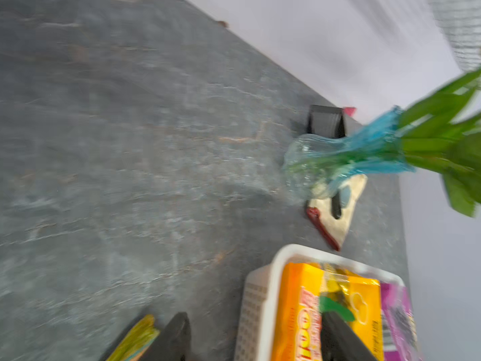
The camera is 29.3 centimetres above the tabletop.
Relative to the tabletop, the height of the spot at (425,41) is 19.5 centimetres.
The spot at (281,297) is 10.9 centimetres above the tabletop.
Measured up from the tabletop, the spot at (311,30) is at 7.9 centimetres.
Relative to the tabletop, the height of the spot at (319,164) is 7.9 centimetres.
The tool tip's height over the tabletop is 21.1 centimetres.
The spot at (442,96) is 24.4 centimetres above the tabletop.
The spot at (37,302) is 0.0 centimetres above the tabletop.
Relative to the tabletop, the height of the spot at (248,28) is 1.6 centimetres.
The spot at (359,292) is 13.4 centimetres above the tabletop.
